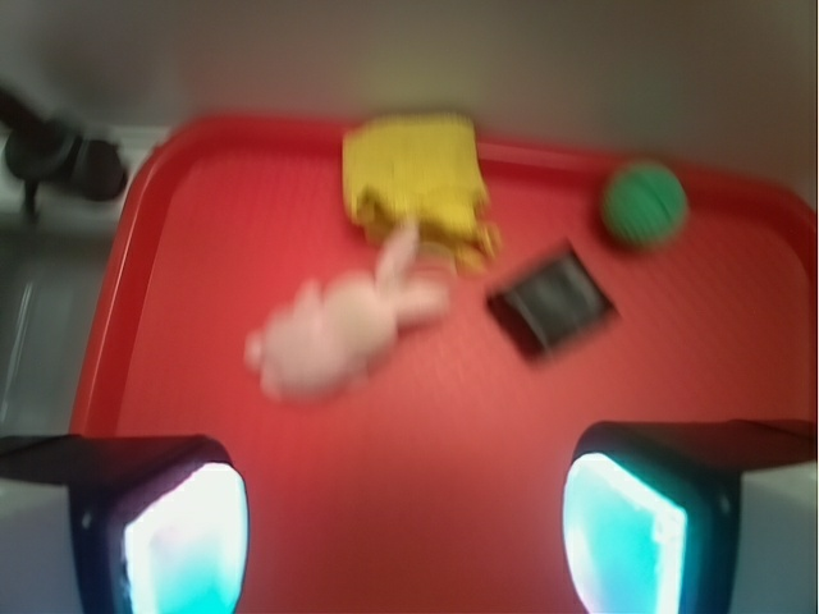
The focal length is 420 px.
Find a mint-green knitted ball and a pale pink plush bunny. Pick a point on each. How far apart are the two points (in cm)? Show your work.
Mint-green knitted ball: pixel (644, 201), depth ≈ 20.4 cm
Pale pink plush bunny: pixel (316, 344), depth ≈ 19.1 cm
Gap in the image plane ≈ 17.4 cm
Depth gap = 20.4 − 19.1 = 1.3 cm
Total distance = √(gap in the image plane² + depth gap²) = √(17.4² + 1.3²) = 17.4 cm
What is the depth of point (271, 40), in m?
0.20
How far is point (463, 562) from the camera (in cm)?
19.9
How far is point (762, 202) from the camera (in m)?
0.22
